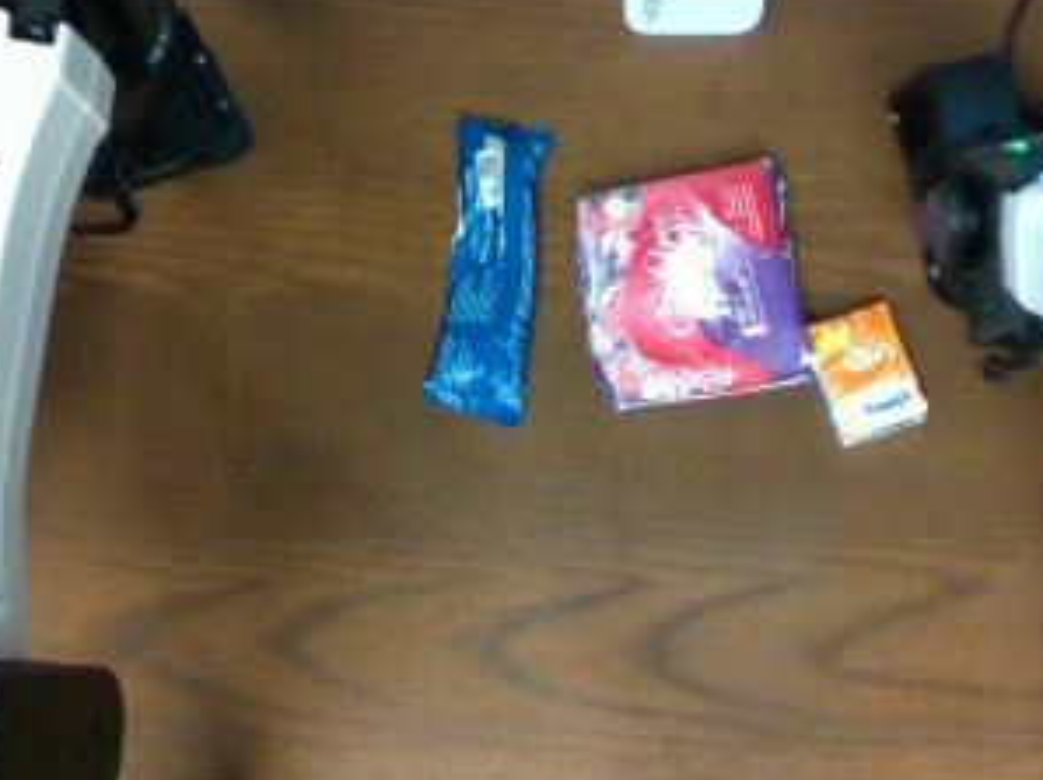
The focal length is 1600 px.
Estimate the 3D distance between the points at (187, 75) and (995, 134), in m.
0.379
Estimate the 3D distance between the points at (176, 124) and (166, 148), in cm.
1.1
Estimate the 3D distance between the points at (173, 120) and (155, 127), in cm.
0.8
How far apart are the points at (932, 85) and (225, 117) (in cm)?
34.0
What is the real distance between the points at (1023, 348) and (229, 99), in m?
0.446
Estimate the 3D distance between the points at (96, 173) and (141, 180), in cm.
2.1
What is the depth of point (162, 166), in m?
0.637
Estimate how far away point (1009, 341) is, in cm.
87.4
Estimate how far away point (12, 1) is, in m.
0.444
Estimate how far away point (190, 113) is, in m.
0.641
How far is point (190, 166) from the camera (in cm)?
64.9
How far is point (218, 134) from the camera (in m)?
0.644
